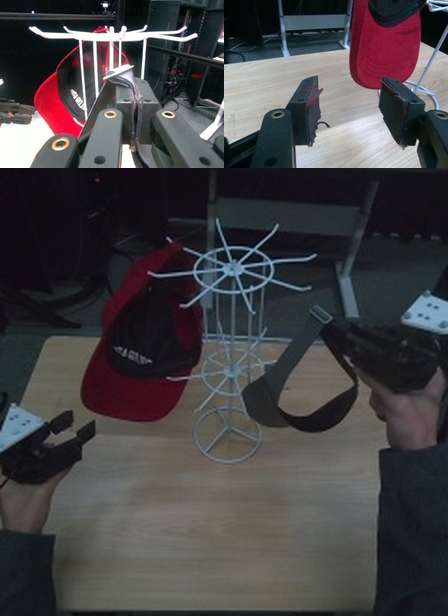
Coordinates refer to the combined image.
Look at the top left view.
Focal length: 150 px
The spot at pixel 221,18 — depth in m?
1.27 m
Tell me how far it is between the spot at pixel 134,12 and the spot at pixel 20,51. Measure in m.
1.06 m
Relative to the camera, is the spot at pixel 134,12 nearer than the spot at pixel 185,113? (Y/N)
Y
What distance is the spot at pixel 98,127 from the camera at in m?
0.06 m
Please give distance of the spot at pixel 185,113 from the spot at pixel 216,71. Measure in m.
0.63 m
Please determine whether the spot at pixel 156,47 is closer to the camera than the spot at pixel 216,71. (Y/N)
Y
